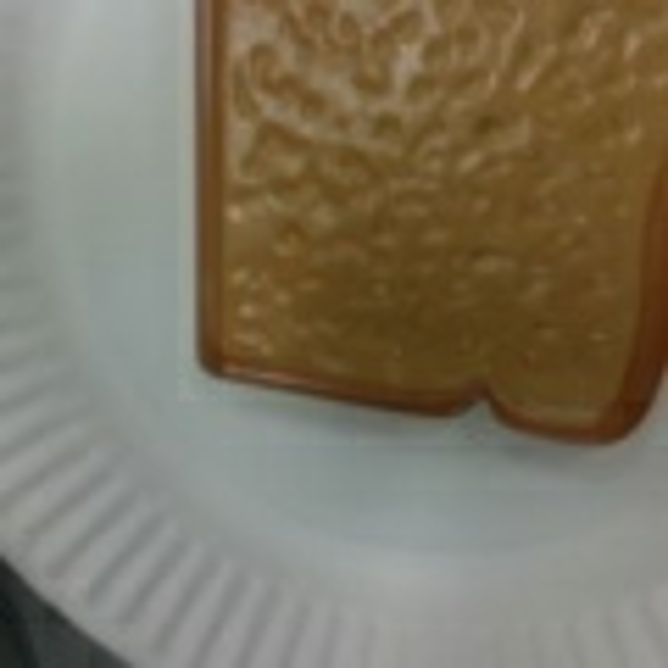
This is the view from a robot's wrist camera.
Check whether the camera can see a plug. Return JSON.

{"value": false}

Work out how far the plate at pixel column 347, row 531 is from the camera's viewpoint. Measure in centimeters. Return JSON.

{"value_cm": 18.2}

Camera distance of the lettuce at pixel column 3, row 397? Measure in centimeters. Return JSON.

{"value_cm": null}

